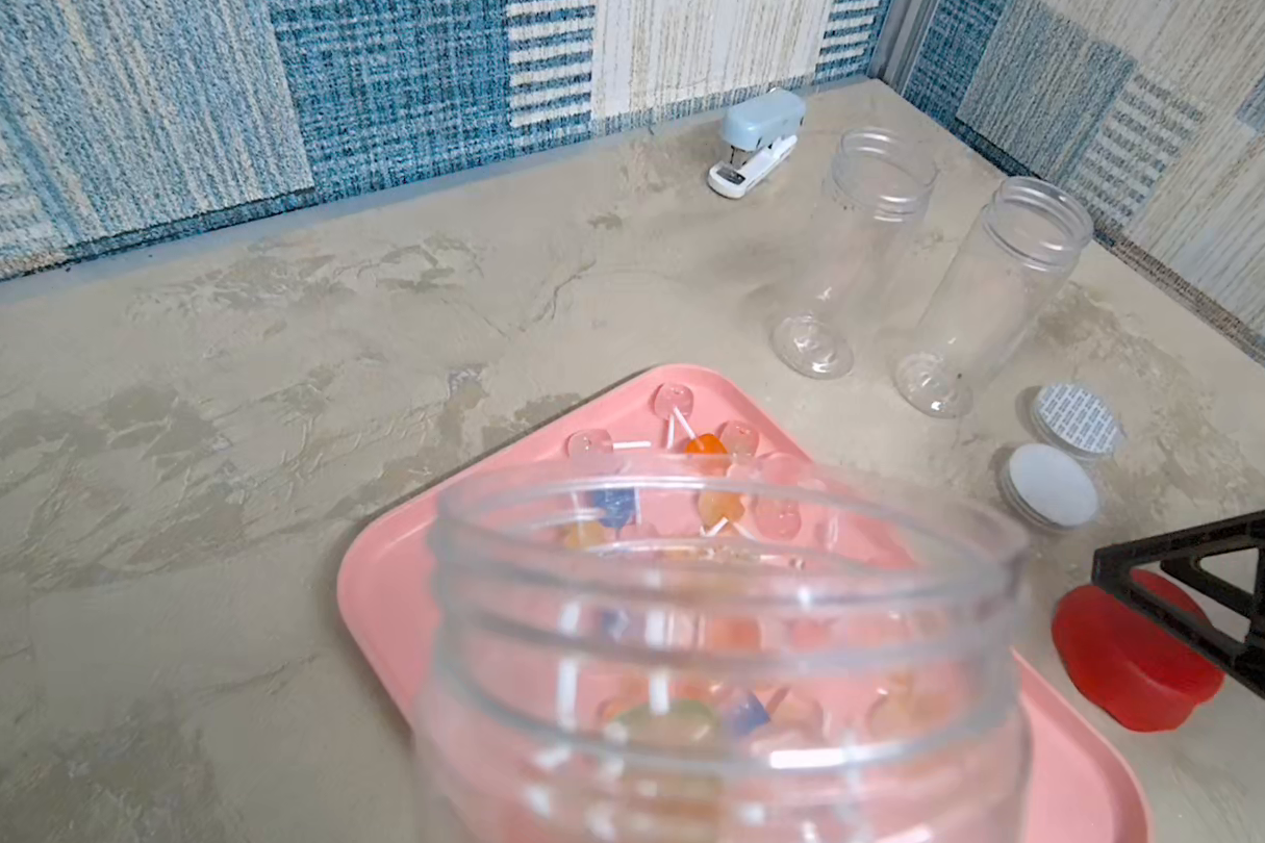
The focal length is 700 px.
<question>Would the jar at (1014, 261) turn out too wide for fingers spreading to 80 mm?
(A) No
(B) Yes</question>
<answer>A</answer>
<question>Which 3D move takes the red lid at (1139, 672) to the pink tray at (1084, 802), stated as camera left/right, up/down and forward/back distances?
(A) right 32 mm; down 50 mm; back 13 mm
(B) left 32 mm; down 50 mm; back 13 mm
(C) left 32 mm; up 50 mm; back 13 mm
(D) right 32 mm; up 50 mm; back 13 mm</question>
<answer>B</answer>
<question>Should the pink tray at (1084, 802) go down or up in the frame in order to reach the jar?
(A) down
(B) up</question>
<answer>B</answer>
